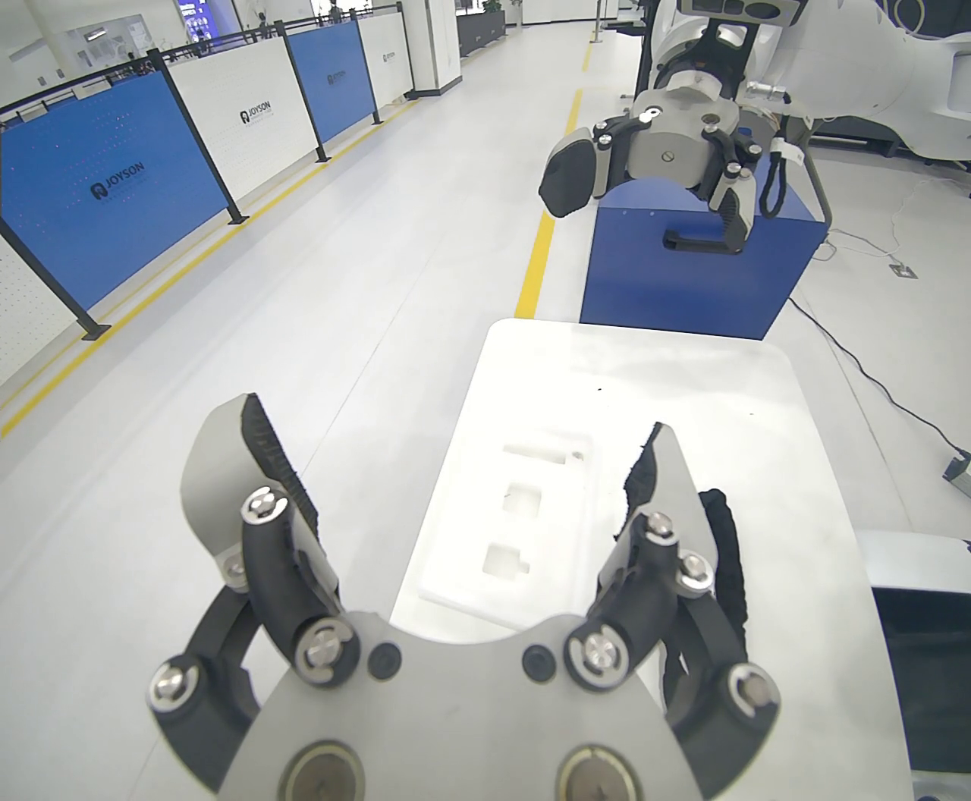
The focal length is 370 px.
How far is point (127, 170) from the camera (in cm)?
206.0
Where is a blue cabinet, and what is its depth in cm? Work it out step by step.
Location: (683, 281)
Opposite edges: (591, 246), (806, 266)
Span in pixels = sqrt((806 - 591)**2 + (266 - 246)**2) = 216 px
Real span ~ 40.5 cm
Depth = focal length * real span / span in pixels = 370 * 40.5 / 216 = 69.4 cm
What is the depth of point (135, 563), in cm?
114.2
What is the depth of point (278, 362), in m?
1.73
